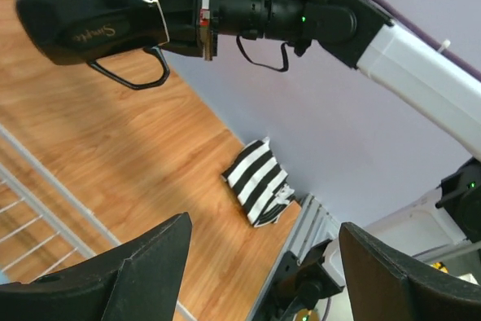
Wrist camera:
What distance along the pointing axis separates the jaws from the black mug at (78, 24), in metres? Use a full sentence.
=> Counting only the direction the gripper points, the black mug at (78, 24) is ahead of the jaw tips by 0.188 metres.
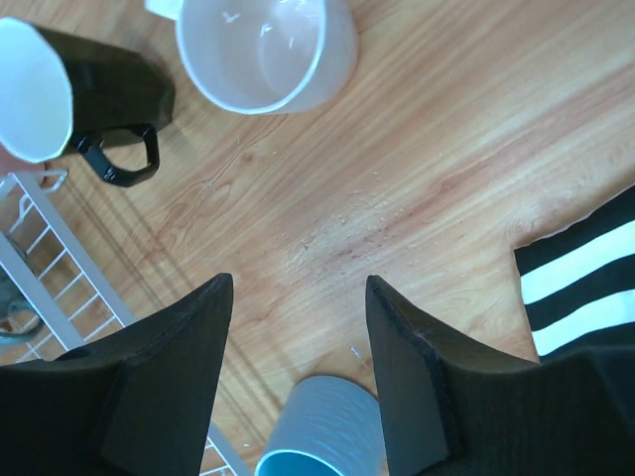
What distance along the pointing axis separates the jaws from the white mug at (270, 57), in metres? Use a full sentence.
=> Counting only the direction the gripper points, the white mug at (270, 57) is ahead of the jaw tips by 0.210 metres.
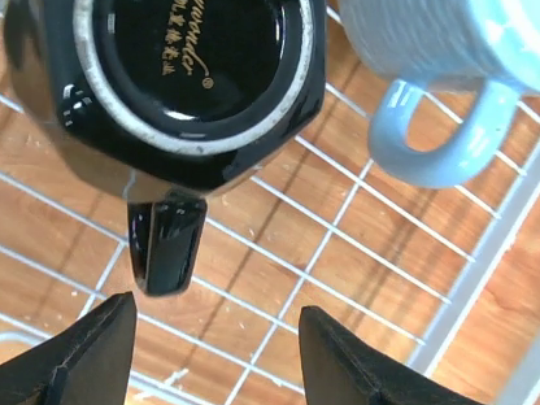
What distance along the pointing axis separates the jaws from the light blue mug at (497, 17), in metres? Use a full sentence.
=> Counting only the direction the gripper points, the light blue mug at (497, 17) is ahead of the jaw tips by 0.066 metres.
